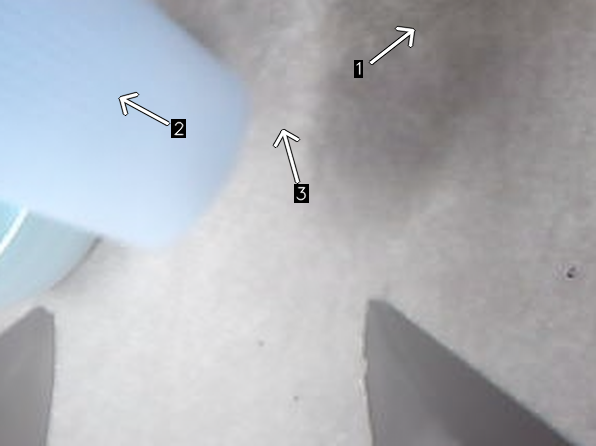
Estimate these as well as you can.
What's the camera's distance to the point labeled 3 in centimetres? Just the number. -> 34.3
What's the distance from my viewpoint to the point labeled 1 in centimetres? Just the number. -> 32.1
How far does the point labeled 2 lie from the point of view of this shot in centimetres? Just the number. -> 21.4
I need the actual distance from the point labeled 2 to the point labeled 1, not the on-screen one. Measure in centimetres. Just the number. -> 13.8
